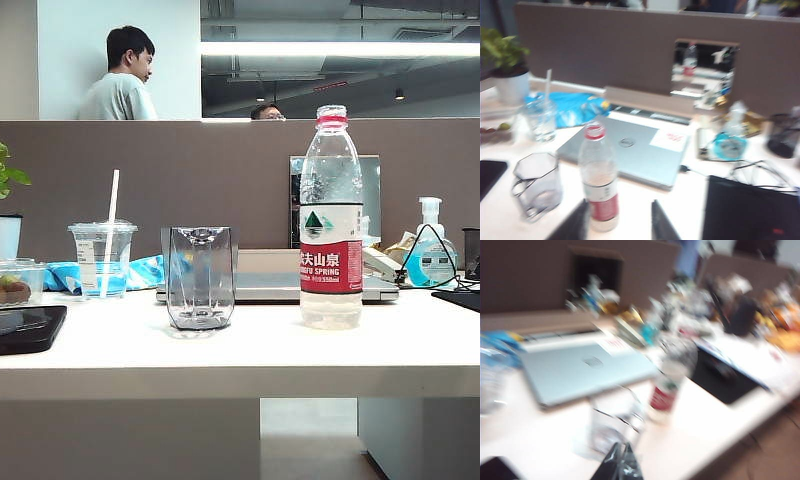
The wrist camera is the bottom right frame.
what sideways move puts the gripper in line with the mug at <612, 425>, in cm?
left 4.3
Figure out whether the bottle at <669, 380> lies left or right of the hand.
right
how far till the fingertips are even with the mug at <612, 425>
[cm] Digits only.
19.7
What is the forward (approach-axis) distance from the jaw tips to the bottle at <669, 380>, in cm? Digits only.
29.7
